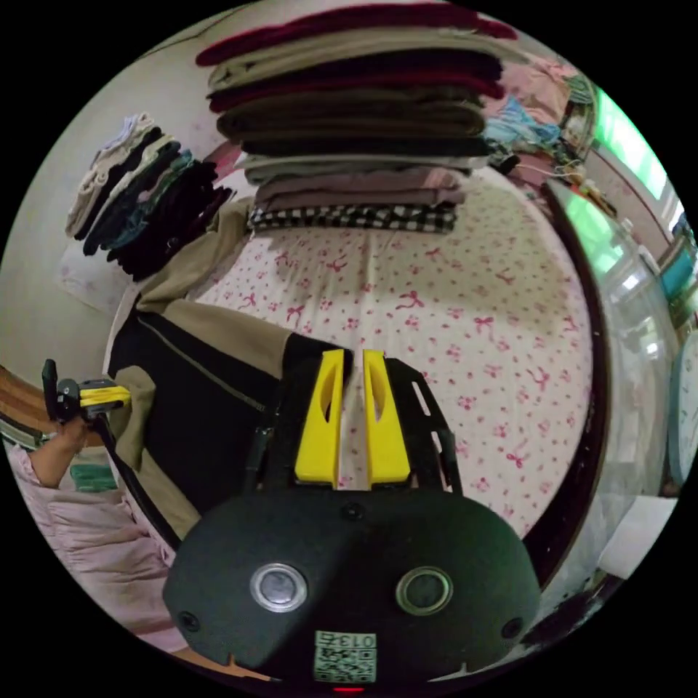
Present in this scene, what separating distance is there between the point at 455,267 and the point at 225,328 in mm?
366

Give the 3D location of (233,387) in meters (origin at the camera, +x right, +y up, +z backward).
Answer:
(-0.167, -0.048, -0.262)

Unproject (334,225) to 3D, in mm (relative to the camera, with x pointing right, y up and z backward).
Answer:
(-29, 237, -336)

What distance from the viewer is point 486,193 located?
0.309m

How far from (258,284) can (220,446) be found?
0.272 meters

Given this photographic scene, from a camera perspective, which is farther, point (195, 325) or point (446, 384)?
point (195, 325)

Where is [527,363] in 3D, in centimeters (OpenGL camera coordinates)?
(23.2, -1.2, -20.8)

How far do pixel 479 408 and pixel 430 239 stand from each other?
0.267m

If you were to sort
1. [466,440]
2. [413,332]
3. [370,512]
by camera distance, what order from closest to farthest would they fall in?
[370,512] → [466,440] → [413,332]

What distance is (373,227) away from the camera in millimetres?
318

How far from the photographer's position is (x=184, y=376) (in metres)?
0.292

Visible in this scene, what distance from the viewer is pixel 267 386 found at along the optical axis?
0.249m

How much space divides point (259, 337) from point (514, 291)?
1.217 ft

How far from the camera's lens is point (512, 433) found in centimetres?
18.8

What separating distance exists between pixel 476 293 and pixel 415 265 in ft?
0.325

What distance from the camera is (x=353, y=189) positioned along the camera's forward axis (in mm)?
266

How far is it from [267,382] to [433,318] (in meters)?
0.232

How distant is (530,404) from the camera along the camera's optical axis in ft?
0.631

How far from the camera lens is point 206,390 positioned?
273mm

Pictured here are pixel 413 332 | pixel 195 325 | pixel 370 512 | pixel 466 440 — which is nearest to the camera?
pixel 370 512

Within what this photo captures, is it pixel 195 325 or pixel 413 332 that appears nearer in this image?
pixel 413 332

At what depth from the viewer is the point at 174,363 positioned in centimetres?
30.8

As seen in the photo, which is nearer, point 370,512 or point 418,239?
point 370,512
